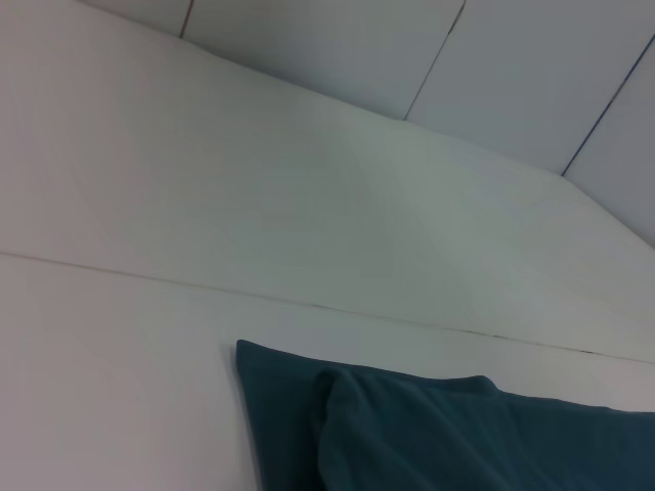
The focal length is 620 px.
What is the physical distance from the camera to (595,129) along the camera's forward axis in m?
1.200

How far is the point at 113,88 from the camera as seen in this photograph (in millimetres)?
631

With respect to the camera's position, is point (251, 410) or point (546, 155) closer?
point (251, 410)

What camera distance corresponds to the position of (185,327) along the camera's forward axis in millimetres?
360

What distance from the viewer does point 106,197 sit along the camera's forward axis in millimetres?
445

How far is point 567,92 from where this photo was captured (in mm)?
1135

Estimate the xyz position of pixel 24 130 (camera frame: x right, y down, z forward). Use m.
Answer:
(-0.225, -0.091, 0.478)

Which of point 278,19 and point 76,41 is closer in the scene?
point 76,41

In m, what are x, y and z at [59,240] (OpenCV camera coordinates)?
(-0.158, -0.005, 0.380)

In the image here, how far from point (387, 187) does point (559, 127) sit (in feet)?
1.953

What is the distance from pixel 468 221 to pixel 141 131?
1.295 feet

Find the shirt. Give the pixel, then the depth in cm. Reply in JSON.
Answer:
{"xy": [409, 431], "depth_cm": 36.0}

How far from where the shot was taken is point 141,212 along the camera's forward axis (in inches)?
17.67

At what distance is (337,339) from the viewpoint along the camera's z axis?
0.418 metres

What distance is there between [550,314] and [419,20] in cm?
55.9

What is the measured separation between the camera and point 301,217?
1.835 ft

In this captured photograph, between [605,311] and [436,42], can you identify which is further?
[436,42]

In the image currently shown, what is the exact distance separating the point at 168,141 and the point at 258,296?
226 mm
